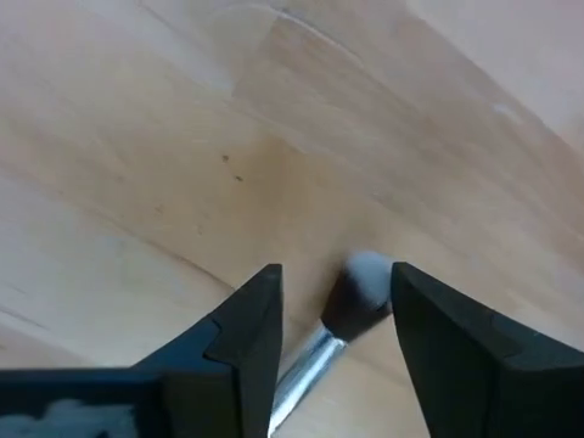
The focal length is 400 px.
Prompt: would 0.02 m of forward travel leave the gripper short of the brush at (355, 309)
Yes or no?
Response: No.

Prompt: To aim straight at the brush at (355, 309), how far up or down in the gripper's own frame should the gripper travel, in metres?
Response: Down: 0.014 m.

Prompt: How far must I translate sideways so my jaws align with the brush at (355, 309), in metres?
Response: Right: 0.005 m.

